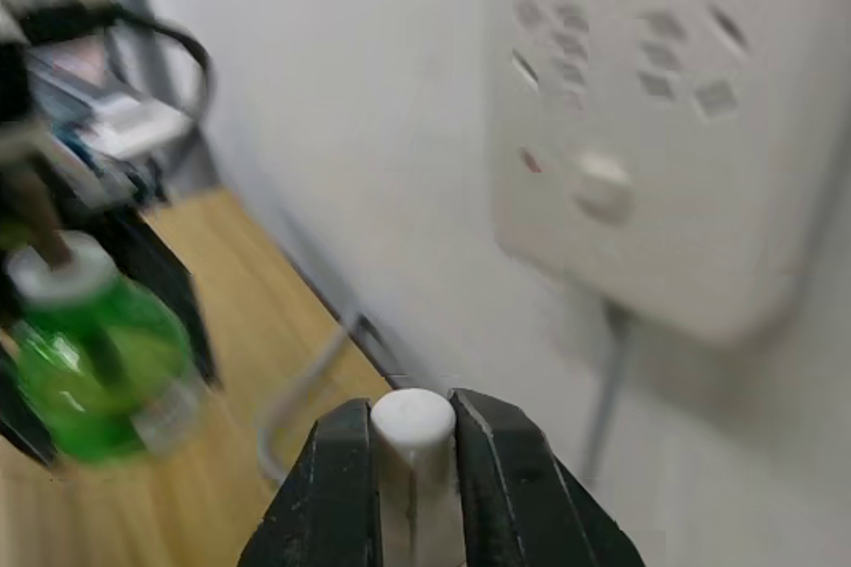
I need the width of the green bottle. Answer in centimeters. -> 4.9 cm.
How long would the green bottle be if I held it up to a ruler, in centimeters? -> 7.3 cm.
